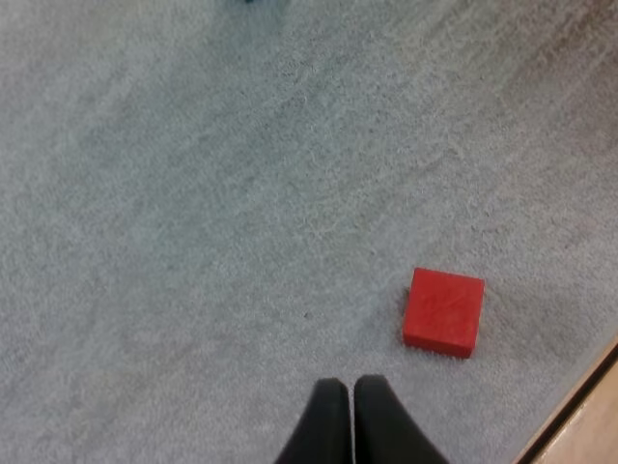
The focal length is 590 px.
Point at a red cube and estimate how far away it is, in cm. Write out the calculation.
Position in the image: (443, 312)
Edge pixels: (435, 352), (449, 273)
Span in pixels = √((449 - 435)² + (352 - 273)²) = 80 px
Physical span ≈ 4.8 cm
Distance from the camera = focal length · physical span / span in pixels = 590 · 4.8 / 80 = 35.4 cm
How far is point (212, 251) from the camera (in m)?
0.398
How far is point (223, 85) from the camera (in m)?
0.439
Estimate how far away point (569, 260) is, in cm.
36.0
